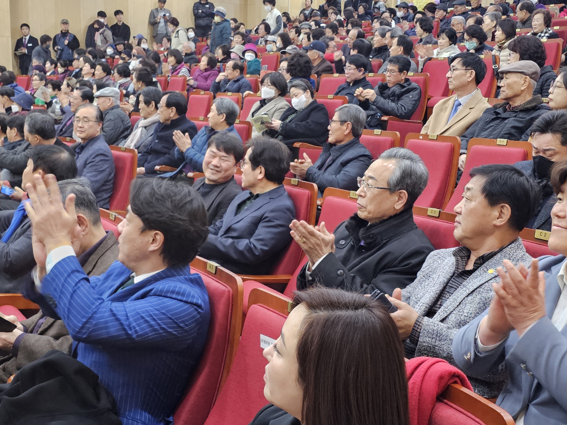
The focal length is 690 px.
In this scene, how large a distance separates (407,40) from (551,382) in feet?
15.8

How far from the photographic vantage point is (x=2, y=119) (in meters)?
4.67

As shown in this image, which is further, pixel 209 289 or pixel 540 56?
pixel 540 56

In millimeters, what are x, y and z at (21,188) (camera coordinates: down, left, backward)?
(-136, 1471, -3822)

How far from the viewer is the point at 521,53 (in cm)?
391

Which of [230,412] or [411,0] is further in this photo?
[411,0]

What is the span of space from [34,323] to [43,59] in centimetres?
1032

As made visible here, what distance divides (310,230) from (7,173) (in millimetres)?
2784

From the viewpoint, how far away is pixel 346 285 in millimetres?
1837

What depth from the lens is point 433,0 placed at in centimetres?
1095

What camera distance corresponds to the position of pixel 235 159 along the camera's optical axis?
3.09 m

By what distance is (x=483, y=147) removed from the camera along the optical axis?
9.43 feet

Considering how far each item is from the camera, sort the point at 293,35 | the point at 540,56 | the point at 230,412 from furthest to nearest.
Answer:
the point at 293,35 > the point at 540,56 > the point at 230,412

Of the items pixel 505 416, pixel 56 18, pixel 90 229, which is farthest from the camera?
pixel 56 18

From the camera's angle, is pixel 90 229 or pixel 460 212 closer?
pixel 460 212

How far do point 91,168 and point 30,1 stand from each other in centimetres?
1019

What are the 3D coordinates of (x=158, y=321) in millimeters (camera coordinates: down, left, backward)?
(233, 265, -1444)

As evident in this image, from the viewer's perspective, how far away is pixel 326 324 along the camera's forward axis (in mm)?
923

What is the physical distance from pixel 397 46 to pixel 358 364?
196 inches

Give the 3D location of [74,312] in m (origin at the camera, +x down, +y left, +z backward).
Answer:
(0.21, 0.44, -1.42)

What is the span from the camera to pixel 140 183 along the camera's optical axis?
1616 millimetres

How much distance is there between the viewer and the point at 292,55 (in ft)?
18.4

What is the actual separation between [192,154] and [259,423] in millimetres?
3279
